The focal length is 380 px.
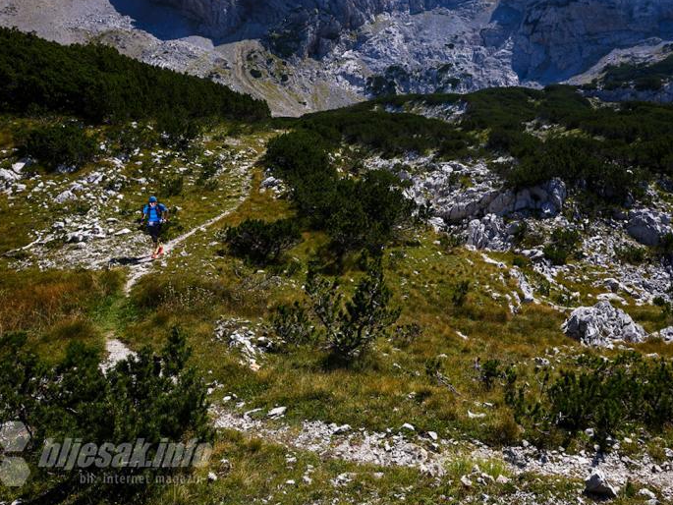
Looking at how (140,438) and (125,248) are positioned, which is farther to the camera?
(125,248)

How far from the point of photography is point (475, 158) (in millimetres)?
36797

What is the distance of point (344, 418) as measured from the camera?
26.1 ft

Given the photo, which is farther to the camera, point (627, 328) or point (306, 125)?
point (306, 125)

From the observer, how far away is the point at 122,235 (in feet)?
54.6

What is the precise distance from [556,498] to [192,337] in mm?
9040

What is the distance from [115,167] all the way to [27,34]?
2562 centimetres

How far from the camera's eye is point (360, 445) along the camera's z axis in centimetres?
719

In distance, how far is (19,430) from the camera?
714 cm

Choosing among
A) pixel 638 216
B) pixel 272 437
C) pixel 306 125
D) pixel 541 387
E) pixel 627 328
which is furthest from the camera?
pixel 306 125

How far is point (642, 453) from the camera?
7.26 metres

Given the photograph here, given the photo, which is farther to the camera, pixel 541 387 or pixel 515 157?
pixel 515 157

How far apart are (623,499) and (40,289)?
15.3 metres

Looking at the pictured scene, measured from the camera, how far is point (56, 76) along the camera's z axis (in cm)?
2722

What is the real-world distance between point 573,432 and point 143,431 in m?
7.84

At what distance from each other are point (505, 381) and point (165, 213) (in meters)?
15.1

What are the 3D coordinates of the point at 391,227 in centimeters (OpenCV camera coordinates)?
(303, -141, 2122)

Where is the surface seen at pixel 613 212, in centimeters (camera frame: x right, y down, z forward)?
(1872, -272, 2613)

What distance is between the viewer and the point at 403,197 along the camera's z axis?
23470mm

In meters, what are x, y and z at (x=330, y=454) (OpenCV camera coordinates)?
(-0.11, 3.62, 6.92)

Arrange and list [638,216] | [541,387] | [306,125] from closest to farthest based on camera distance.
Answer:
[541,387] < [638,216] < [306,125]

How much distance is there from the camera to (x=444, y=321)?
1482 centimetres

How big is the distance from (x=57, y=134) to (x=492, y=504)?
26.1m
